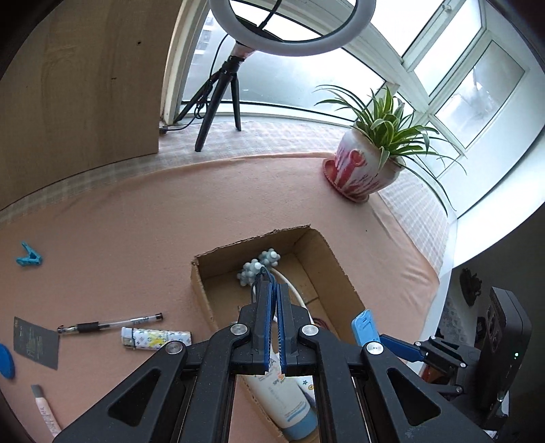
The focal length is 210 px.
How far is the potted plant at pixel (361, 170) from where the picture was taken? A rough figure will do.
16 inches
I want to know how far the box at pixel (317, 245) is from the camera. A rough figure will do.
11 inches
Okay, pixel (443, 146) versus the patterned lighter at pixel (157, 337): which one's closer to the camera?
the patterned lighter at pixel (157, 337)
How much farther into the scene does the pen at pixel (109, 324) lie than pixel (298, 342)? A rough figure will do.
3 inches
